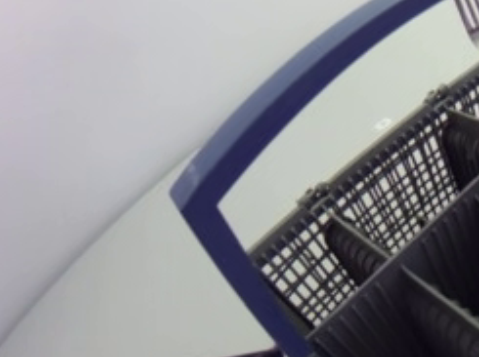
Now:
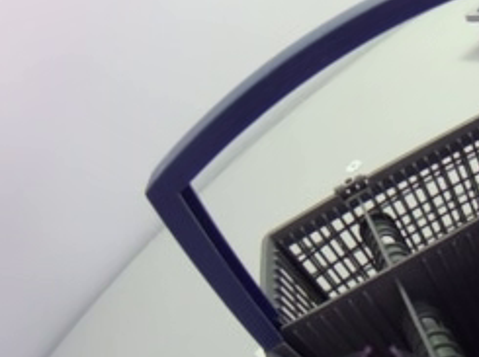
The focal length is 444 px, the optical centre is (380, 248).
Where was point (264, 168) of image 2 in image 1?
hidden
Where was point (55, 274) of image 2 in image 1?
[66, 202]
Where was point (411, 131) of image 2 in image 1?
hidden
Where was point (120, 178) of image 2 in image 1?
[139, 110]
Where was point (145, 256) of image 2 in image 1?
[158, 190]
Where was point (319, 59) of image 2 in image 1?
moved
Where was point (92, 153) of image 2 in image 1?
[113, 83]
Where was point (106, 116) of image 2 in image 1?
[130, 47]
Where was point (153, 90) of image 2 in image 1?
[181, 24]
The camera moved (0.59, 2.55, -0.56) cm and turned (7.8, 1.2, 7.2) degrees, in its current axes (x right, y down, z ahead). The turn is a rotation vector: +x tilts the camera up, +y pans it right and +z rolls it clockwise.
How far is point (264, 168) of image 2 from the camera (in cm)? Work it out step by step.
In image 1: hidden, so can't triangulate
Depth by eye ≈ 59.5 cm
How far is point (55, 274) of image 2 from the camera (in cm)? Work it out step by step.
In image 1: (66, 202)
Lens distortion: too large to triangulate
Depth by eye ≈ 53.7 cm
